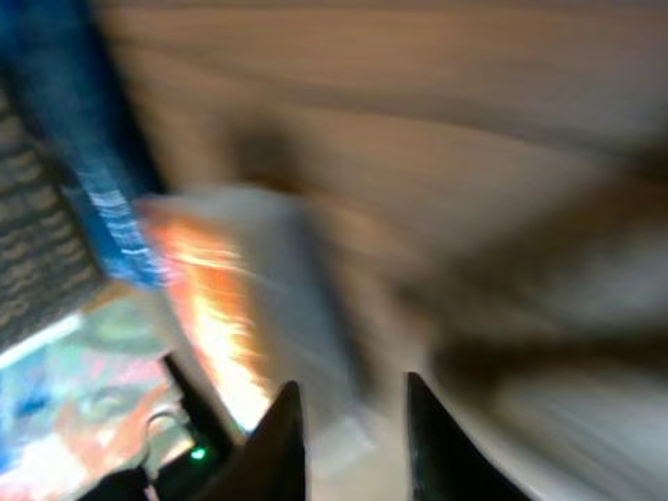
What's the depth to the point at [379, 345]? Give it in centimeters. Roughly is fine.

10 cm

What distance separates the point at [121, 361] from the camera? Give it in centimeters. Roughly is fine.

104 cm

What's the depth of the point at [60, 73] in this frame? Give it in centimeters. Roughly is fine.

17 cm

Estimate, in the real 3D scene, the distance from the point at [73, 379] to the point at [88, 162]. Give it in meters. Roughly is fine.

0.98 m

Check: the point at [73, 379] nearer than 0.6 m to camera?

no

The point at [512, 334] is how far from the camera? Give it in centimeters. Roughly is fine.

7 cm

